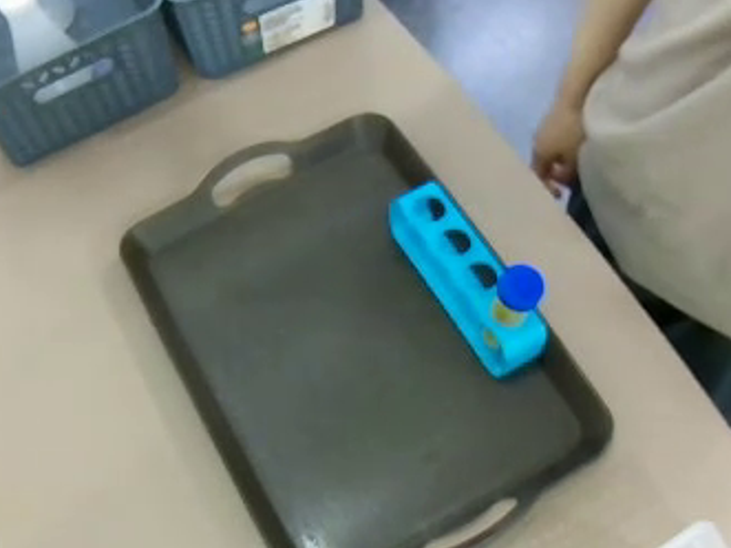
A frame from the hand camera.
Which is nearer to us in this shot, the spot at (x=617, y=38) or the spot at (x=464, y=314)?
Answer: the spot at (x=464, y=314)
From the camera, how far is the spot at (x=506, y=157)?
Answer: roughly 77.6 cm
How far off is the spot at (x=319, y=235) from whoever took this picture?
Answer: roughly 73.5 cm
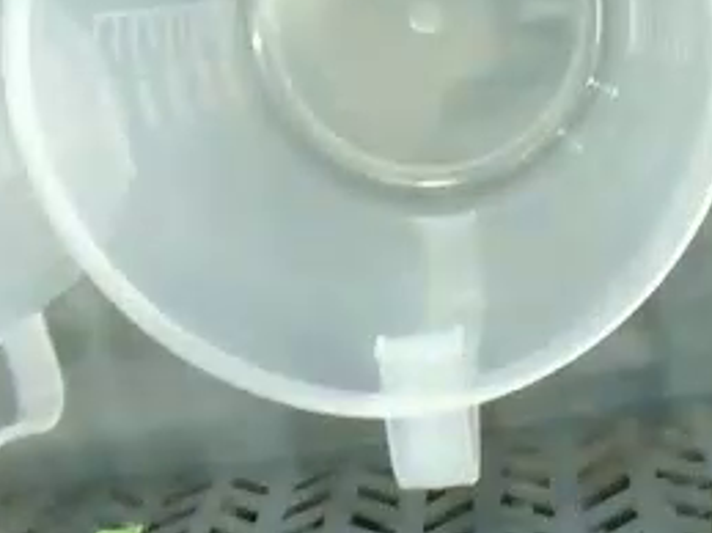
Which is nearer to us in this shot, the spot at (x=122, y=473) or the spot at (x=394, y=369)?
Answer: the spot at (x=394, y=369)
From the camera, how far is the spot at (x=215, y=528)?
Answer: roughly 23.2 cm
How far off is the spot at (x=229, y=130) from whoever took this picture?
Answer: roughly 21.8 cm
